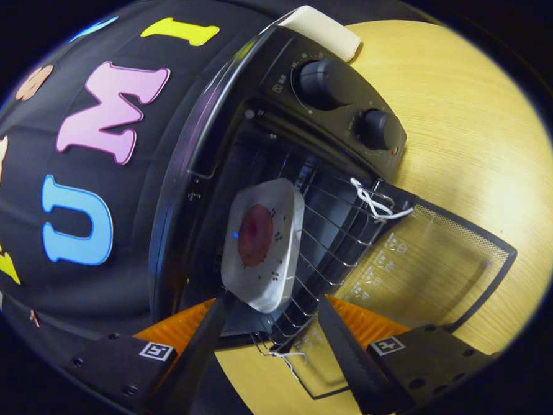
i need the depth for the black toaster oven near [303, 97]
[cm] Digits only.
9.9
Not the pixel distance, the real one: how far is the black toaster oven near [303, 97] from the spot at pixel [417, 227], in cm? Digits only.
16.9
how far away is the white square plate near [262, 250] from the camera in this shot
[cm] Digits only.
21.0
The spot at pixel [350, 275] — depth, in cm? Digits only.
21.2
